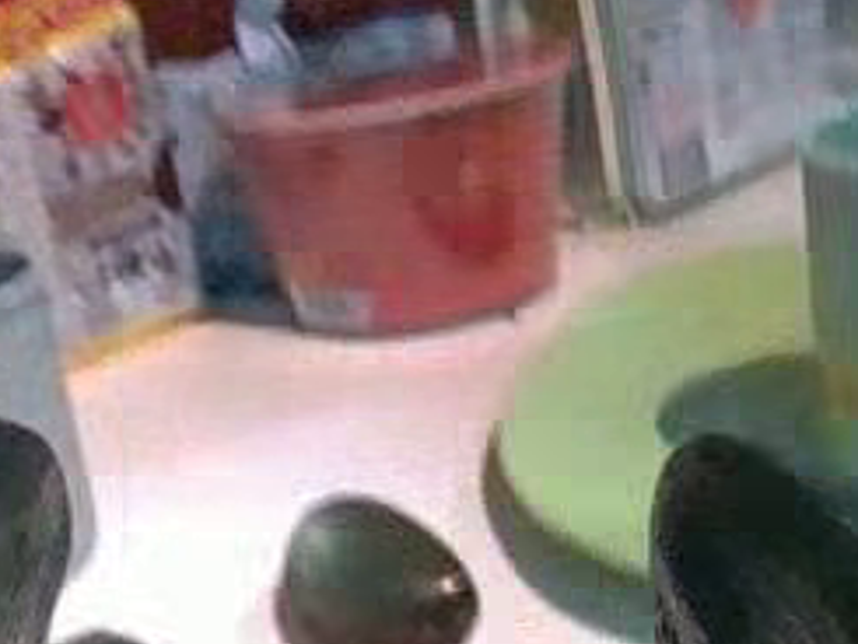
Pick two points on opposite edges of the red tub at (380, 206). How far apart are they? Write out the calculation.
Actual size ~ 10.5 cm
Edges: (263, 233), (557, 168)
Size in the image = sqrt((557 - 263)**2 + (233 - 168)**2) = 301 px
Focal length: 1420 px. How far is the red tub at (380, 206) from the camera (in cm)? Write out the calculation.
Distance from the camera = focal length * actual size / size in the image = 1420 * 10.5 / 301 = 49.5 cm
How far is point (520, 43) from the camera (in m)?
0.56
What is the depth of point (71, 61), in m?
0.51
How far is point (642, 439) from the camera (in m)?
0.37
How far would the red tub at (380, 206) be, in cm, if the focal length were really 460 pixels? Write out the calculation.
Distance from the camera = focal length * actual size / size in the image = 460 * 10.5 / 301 = 16.0 cm
